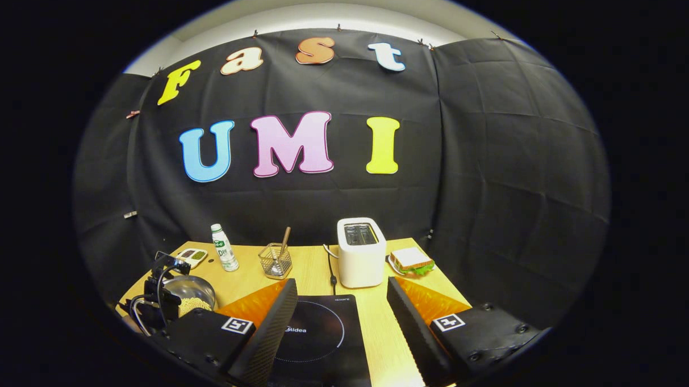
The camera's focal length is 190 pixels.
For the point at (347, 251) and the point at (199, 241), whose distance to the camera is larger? The point at (199, 241).
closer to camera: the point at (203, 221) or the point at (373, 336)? The point at (373, 336).
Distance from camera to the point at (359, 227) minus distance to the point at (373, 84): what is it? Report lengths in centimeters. -21.0 cm.
